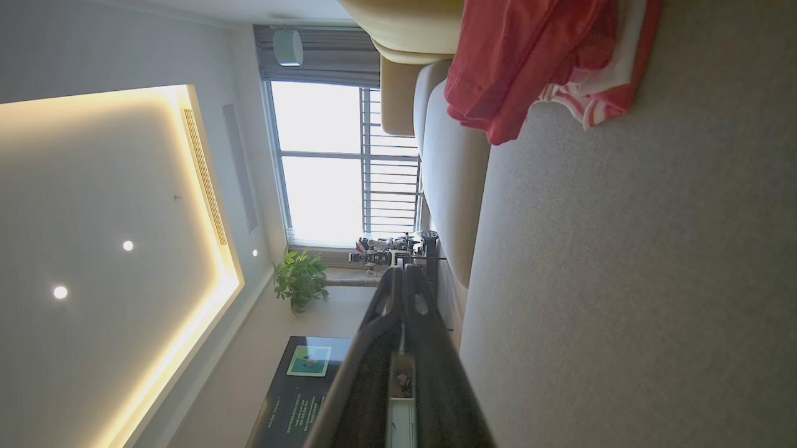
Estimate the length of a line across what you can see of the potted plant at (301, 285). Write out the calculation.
Real span ≈ 67.6 cm
Endpoints: (300, 254), (302, 312)
Span in pixels = √((302 - 300)² + (312 - 254)²) = 58 px
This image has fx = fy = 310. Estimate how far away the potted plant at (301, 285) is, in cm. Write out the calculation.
Distance = focal length × real span / span in pixels = 310 × 67.6 / 58 = 361.3 cm
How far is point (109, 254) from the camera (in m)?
1.86
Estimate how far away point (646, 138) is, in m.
0.15
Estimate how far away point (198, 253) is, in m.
2.73
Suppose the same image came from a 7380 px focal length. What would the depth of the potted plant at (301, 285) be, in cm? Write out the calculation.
Distance = focal length × real span / span in pixels = 7380 × 67.6 / 58 = 8601.5 cm
